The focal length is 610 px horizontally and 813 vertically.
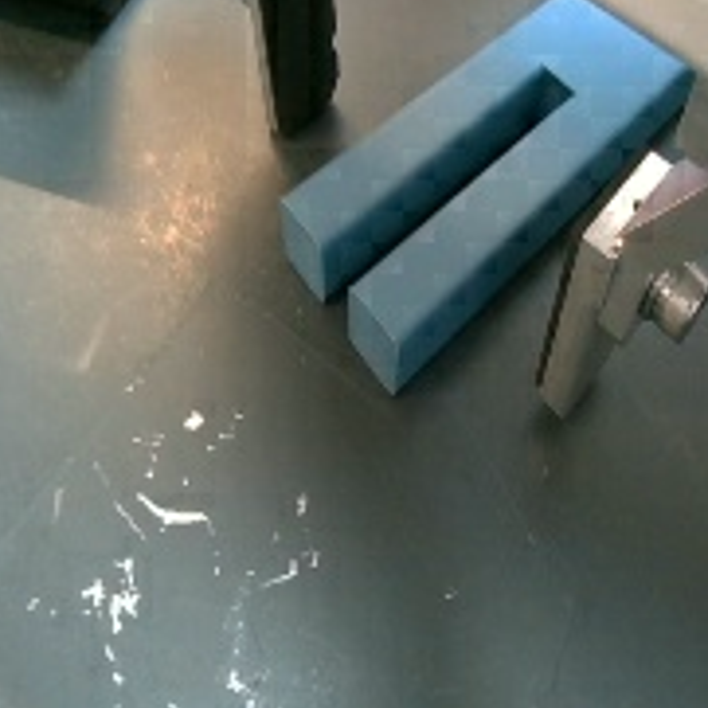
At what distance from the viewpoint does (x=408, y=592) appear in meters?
0.115

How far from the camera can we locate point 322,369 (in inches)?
5.34

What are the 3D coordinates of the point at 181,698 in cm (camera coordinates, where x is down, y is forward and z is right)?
(4.5, 10.8, -3.0)

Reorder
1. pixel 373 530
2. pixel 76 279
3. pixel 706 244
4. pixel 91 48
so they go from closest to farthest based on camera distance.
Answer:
1. pixel 706 244
2. pixel 373 530
3. pixel 76 279
4. pixel 91 48

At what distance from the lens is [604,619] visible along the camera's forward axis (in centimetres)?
11.1

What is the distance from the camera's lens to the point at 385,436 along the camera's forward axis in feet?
0.422

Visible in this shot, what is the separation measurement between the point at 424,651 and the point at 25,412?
0.296 ft

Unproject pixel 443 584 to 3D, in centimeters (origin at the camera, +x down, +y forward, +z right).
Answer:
(3.3, 11.5, 1.7)

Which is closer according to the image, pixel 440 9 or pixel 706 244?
pixel 706 244

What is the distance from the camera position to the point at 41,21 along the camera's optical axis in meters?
0.190

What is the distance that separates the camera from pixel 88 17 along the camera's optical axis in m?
0.190

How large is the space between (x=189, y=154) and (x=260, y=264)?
0.036 metres

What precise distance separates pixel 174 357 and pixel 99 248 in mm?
33

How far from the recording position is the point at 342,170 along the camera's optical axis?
0.460ft

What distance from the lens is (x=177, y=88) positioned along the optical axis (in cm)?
17.6

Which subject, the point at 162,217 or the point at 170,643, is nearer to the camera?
the point at 170,643

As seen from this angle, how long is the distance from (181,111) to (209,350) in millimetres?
63

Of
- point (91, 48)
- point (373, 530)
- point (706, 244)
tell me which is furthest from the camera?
point (91, 48)

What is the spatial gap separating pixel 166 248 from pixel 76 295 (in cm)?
2.2

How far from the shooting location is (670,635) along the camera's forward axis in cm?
11.0

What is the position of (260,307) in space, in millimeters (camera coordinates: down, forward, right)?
(-8, 143, -22)

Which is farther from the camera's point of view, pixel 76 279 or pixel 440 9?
pixel 440 9

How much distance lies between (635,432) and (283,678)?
0.081m
